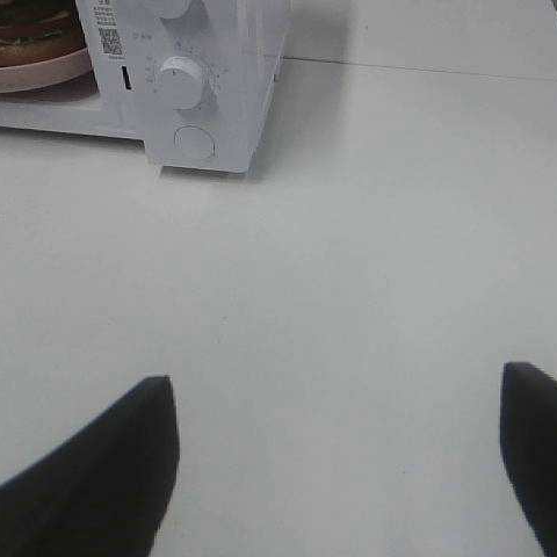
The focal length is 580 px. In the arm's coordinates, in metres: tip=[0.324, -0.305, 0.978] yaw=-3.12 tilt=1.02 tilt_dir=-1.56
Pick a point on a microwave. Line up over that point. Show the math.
Microwave: pixel (182, 80)
Spot straight below the gripper: below the image
Gap right in the image ≈ -0.108 m
Gap up in the image ≈ 0.340 m
Image right, in the arm's axes = (cos(yaw), sin(yaw)) = (cos(-3.12), sin(-3.12)) = (-1.000, -0.022)
Image up, in the arm's axes = (-sin(yaw), cos(yaw)) = (0.022, -1.000)
Move = gap right * image right + gap up * image up = -0.108 * (-1.000, -0.022) + 0.340 * (0.022, -1.000) = (0.115, -0.338) m
Goal = tip + move = (0.324, -0.305) + (0.115, -0.338) = (0.439, -0.643) m
Length of the move = sqrt(0.115^2 + (-0.338)^2) = 0.357 m
Lined up before the move (within 0.02 m)? 0.357 >= 0.02, so no
